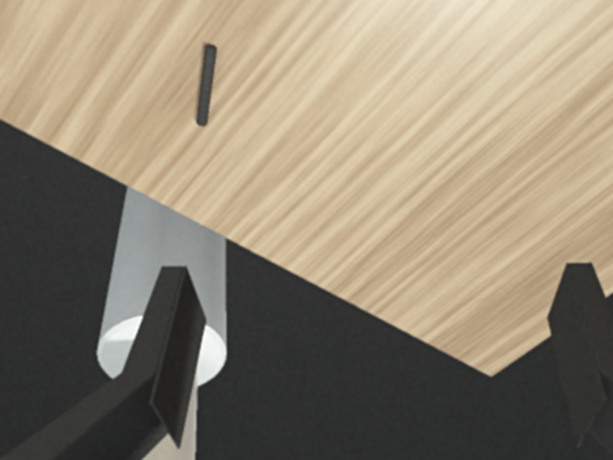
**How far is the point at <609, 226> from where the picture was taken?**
Approx. 44.5cm.

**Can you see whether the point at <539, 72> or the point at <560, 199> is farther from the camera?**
The point at <560, 199>.

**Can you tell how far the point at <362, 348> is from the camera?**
Approx. 199.1cm.

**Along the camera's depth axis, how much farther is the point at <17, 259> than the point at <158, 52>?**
Approx. 128.5cm.

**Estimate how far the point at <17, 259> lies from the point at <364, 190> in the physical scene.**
Approx. 143.6cm.

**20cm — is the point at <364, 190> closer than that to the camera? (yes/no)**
No.

